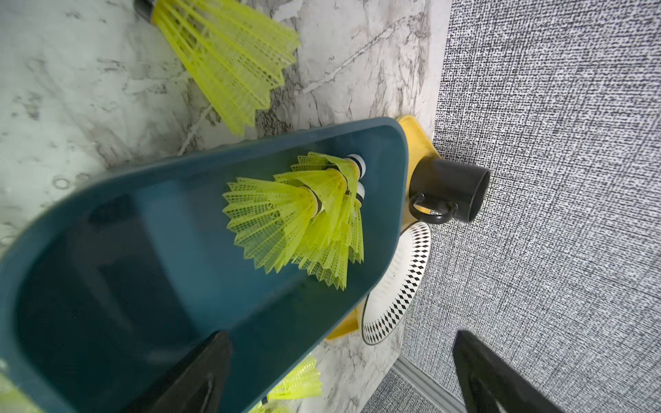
- From the camera's view, does the neon yellow shuttlecock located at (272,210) add to the count of things on the gripper's right side?
- No
- For the part of the dark teal storage box located at (127,274) to be deleted by the crop, which half of the frame should be trimmed off, right or left?
- Left
- Which word, right or left, makes 'the neon yellow shuttlecock is not to the ___ of the gripper' true from the camera's view?
- Right
